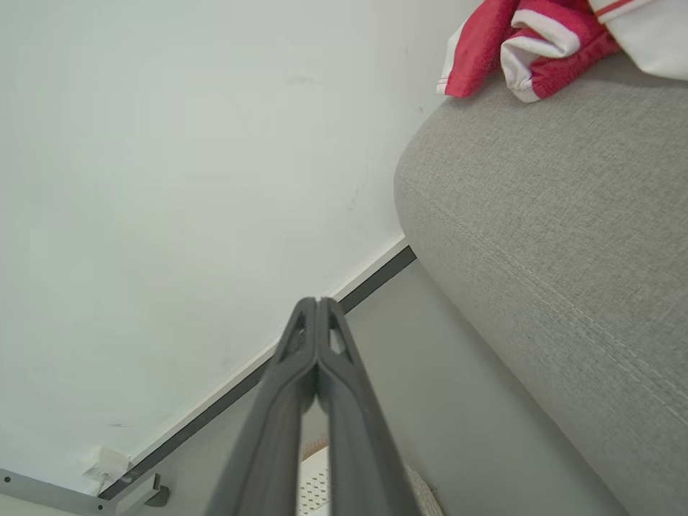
> Estimate the camera's range to point (x=280, y=103). Use inches. Round it. Leave out the unit.
23
> Which has the larger depth value, point (x=676, y=411) or point (x=254, y=308)?
point (x=254, y=308)
> Where along the depth axis is point (x=54, y=249), counting from the camera in inches? Round it. Leave out the unit.
24
> Could you estimate how far point (x=67, y=474) is from the camera in inches? Round it. Leave out the unit.
35
> Quick one: depth of point (x=37, y=179) in inches? Round it. Leave out the unit.
21
> Camera distance of point (x=156, y=178) in inches? Round it. Leave out the unit.
23
> How far are point (x=67, y=474) and point (x=37, y=179) from each other in inches? Round it. Leave out the unit.
35
